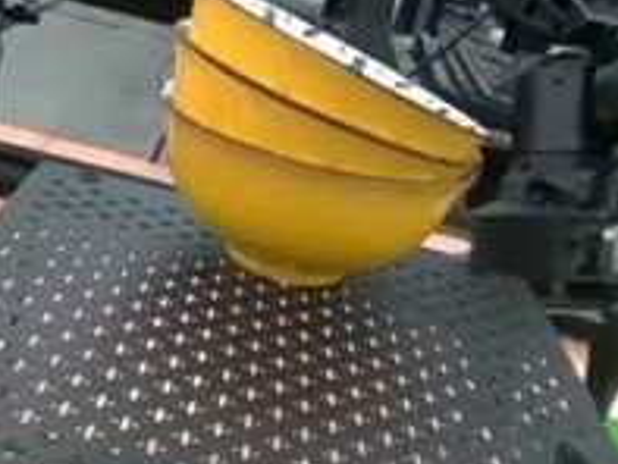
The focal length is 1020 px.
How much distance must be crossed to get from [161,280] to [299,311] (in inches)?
1.98

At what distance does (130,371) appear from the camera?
11.46 inches

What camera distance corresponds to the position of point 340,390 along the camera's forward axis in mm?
315

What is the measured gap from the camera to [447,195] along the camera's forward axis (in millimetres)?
368

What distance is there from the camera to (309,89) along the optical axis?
13.08 inches

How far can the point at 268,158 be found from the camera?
343 millimetres

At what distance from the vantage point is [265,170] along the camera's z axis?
34.6cm

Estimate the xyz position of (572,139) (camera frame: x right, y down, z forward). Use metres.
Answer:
(0.131, -0.045, 0.519)

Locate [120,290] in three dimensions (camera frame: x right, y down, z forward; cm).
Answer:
(-6.4, 2.0, 34.2)

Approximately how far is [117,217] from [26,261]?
6.4 centimetres

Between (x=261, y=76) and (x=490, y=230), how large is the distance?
0.189 metres

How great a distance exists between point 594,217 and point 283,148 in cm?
21.1

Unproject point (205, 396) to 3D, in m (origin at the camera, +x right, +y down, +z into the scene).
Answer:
(-0.030, 0.048, 0.291)

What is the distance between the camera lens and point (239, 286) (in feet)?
1.214

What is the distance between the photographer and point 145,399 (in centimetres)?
28.0

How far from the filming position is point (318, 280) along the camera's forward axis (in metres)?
0.386
